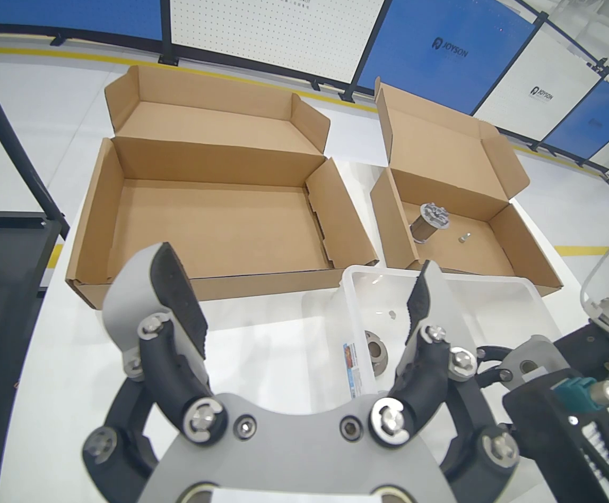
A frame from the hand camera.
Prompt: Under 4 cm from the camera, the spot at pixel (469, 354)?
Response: Nope

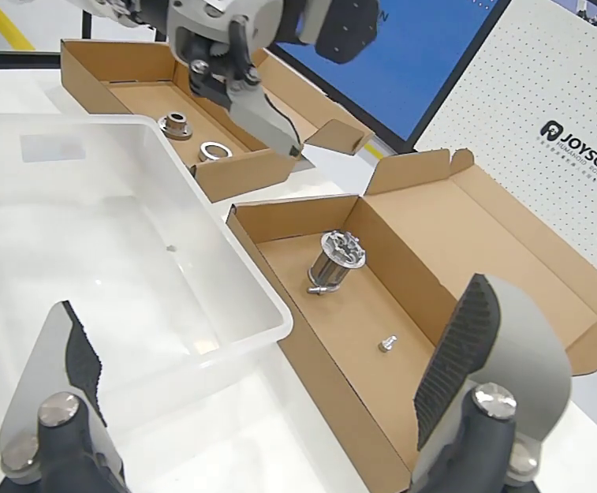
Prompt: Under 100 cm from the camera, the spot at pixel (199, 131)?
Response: Yep

